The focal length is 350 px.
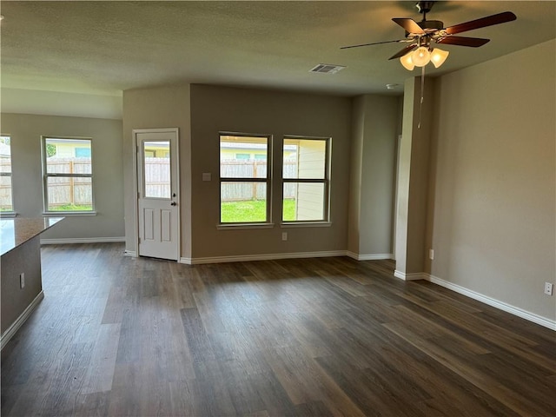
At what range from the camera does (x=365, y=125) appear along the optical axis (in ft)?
17.9

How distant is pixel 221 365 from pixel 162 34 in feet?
8.96

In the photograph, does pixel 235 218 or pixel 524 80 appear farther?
pixel 235 218

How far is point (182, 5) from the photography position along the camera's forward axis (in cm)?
254

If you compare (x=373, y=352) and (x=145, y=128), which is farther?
(x=145, y=128)

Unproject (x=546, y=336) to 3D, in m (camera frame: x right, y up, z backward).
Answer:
(2.26, -1.08, -2.97)

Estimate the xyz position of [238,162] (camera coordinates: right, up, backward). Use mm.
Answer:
(-597, 688, -5324)

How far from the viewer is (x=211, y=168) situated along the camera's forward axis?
5.15 metres

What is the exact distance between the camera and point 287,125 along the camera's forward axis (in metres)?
5.43

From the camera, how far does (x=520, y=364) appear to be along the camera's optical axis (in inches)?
98.9

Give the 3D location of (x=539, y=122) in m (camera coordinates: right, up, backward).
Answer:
(2.38, 0.78, -3.22)

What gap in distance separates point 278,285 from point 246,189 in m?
1.74

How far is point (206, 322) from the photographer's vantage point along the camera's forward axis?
10.3 ft

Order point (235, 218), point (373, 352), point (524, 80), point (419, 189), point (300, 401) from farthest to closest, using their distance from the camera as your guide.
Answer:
point (235, 218) → point (419, 189) → point (524, 80) → point (373, 352) → point (300, 401)

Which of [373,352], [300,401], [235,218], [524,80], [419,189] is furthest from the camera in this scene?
[235,218]

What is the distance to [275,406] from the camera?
2025 mm

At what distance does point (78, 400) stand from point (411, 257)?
385 centimetres

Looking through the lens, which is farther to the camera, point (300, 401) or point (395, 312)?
point (395, 312)

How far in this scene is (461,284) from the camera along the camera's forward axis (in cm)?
407

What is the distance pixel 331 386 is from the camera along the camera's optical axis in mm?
2225

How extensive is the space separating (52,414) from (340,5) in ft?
10.2

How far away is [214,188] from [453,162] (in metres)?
3.19

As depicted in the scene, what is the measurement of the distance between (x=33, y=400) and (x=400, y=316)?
2878 millimetres
